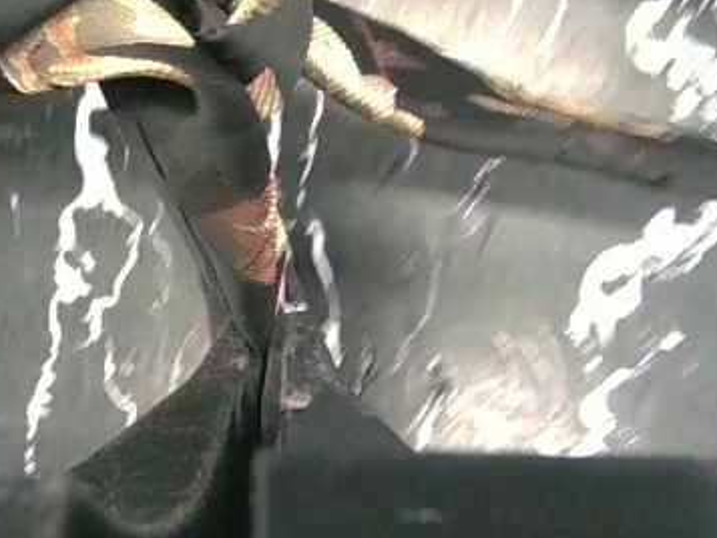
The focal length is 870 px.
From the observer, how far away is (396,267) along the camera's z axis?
25.0 centimetres

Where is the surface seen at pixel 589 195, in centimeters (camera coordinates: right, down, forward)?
(6.4, -2.1, 24.7)

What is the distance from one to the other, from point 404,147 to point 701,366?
0.345ft

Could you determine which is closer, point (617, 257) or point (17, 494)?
point (17, 494)

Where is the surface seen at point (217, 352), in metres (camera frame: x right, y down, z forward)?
(-0.020, 0.012, 0.122)

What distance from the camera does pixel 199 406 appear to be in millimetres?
98

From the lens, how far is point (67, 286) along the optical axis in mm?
251

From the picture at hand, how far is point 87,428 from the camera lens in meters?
0.257

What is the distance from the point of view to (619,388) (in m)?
0.255

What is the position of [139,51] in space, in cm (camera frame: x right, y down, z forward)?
(-3.0, -3.0, 11.6)

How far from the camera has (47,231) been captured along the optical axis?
0.248 metres

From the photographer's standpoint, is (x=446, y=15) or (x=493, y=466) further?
(x=446, y=15)

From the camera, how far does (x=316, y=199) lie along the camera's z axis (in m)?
0.247

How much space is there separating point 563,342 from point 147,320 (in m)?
0.120

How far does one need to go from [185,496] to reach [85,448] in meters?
0.203

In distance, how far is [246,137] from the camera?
12.9cm

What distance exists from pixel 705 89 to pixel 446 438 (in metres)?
0.122

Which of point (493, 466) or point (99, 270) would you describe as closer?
point (493, 466)

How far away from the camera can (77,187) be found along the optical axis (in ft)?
0.809

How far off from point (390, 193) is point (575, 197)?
0.052m

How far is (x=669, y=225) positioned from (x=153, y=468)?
201mm
